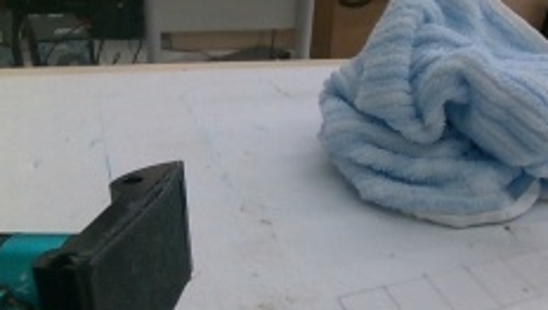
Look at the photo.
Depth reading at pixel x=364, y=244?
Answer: Around 217 millimetres.
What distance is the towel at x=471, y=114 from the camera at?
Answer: 227 millimetres.
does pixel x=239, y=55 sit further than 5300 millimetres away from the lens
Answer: Nope.
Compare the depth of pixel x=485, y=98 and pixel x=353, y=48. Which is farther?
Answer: Looks like pixel x=353, y=48.
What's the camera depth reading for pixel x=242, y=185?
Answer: It's about 257 millimetres away.
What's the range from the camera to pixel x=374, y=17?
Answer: Estimated at 2517 millimetres.
